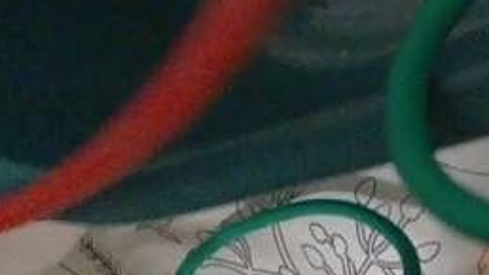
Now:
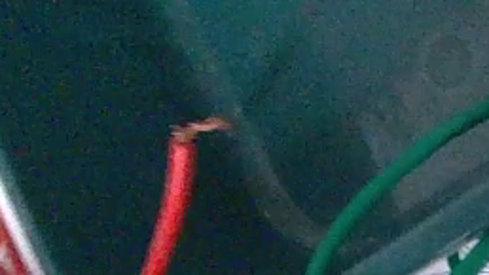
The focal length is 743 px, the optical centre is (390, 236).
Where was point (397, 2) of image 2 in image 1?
out of view
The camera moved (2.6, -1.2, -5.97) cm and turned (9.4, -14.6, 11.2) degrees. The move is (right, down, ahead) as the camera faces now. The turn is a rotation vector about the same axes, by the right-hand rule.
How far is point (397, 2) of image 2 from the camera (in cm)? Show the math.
In image 1: out of view, so can't triangulate
Depth: about 17.3 cm
